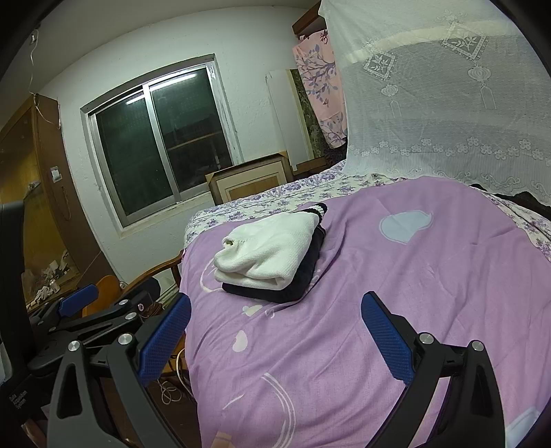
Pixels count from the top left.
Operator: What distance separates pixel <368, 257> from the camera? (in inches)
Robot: 16.5 inches
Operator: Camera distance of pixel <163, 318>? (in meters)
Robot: 0.085 meters
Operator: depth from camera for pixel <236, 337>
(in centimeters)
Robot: 30.7 centimeters
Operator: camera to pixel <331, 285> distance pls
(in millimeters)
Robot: 379 millimeters
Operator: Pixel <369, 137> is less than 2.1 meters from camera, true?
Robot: Yes
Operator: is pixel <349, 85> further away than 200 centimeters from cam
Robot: No
